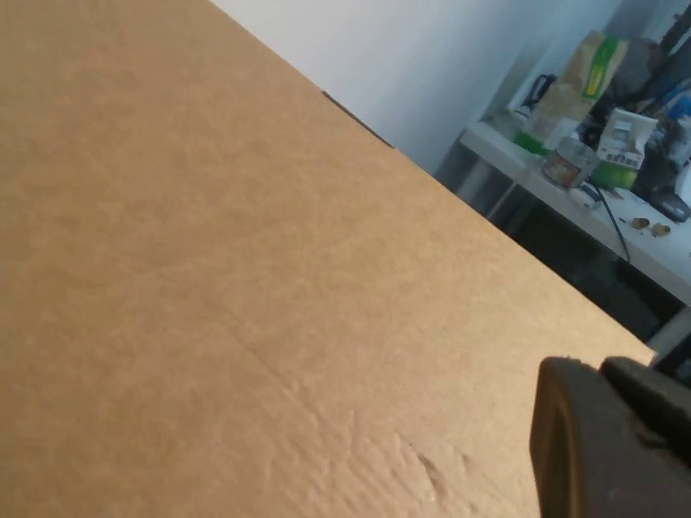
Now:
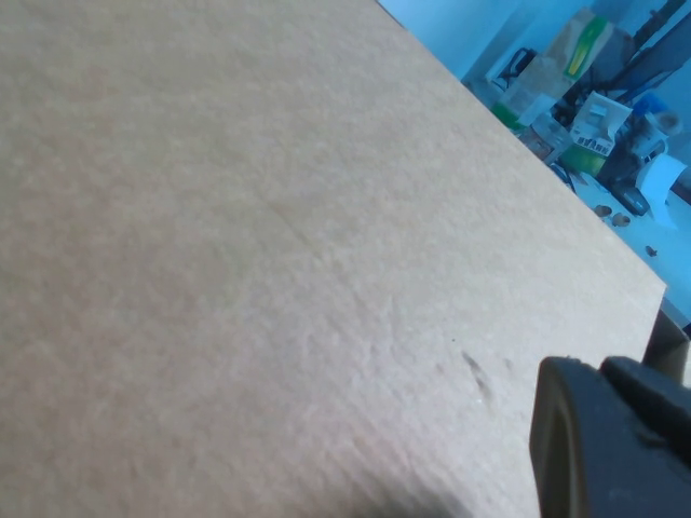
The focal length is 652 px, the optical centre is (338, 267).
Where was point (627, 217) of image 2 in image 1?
[667, 226]
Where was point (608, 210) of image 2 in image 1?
[646, 222]
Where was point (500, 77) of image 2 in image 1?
[523, 105]
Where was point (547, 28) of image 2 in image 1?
[564, 50]
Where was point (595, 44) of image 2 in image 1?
[611, 63]
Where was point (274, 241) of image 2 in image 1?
[246, 374]
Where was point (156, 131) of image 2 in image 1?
[151, 301]
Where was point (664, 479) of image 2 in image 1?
on the gripper
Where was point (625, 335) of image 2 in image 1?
hidden
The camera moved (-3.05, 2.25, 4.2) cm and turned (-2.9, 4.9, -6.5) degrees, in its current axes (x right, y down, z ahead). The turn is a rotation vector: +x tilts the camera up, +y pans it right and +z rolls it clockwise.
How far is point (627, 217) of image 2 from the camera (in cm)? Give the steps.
In image 1: (667, 226)
Lens distortion: small
Without the rotation = (667, 226) rotated by (2.9, -4.9, 6.5) degrees = (605, 228)
Parallax in x = 605 − 627 = -22 px
Pixels from centre = 605 − 338 = 267 px
Depth = (focal length × move right − pixels from centre × move ahead) ÷ parallax = (652 × (-3.05) − 267 × 4.2) ÷ (-22) = (-1988.6 − 1121.4) ÷ (-22) = -3110 ÷ (-22) = 141.4 cm
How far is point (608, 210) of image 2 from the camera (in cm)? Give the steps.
In image 1: (646, 222)
Lens distortion: small
Without the rotation = (646, 222) rotated by (2.9, -4.9, 6.5) degrees = (586, 222)
Parallax in x = 586 − 608 = -22 px
Pixels from centre = 586 − 338 = 248 px
Depth = (focal length × move right − pixels from centre × move ahead) ÷ parallax = (652 × (-3.05) − 248 × 4.2) ÷ (-22) = (-1988.6 − 1041.6) ÷ (-22) = -3030.2 ÷ (-22) = 137.7 cm
